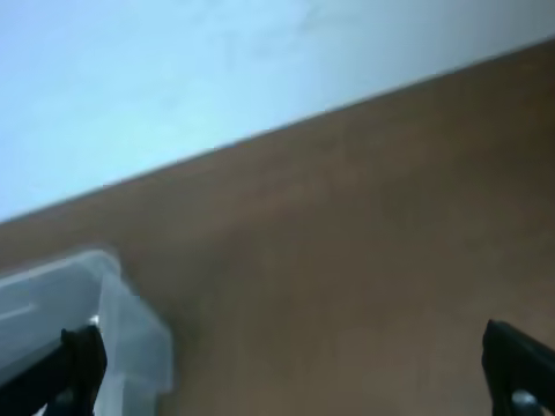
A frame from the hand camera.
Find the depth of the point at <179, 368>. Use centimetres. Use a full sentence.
From the lens, the point at <179, 368> is about 37.4 cm away.
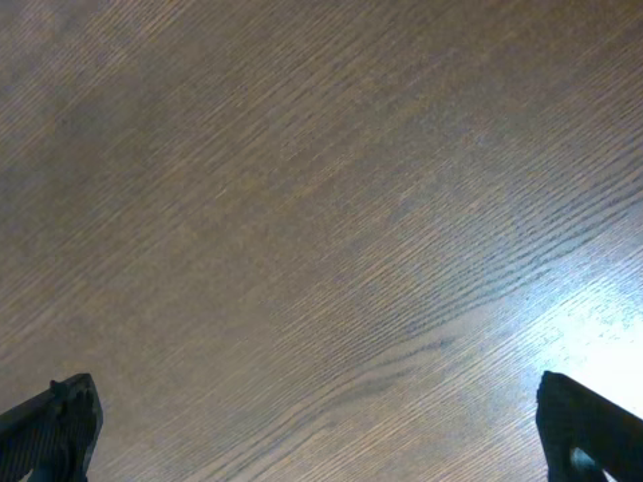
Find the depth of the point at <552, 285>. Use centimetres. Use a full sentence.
From the lens, the point at <552, 285> is about 28.0 cm away.
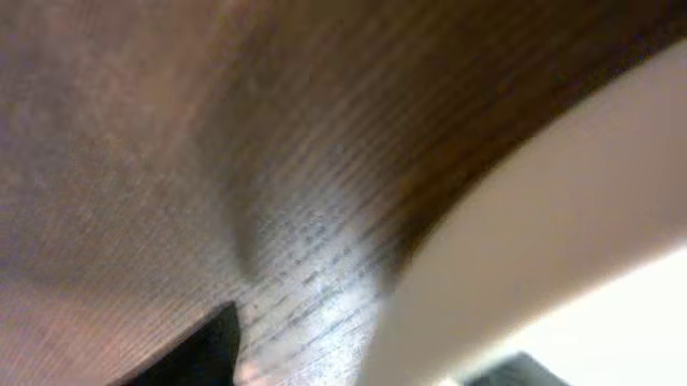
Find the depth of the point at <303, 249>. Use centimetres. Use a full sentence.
From the lens, the point at <303, 249> is about 9.1 cm away.
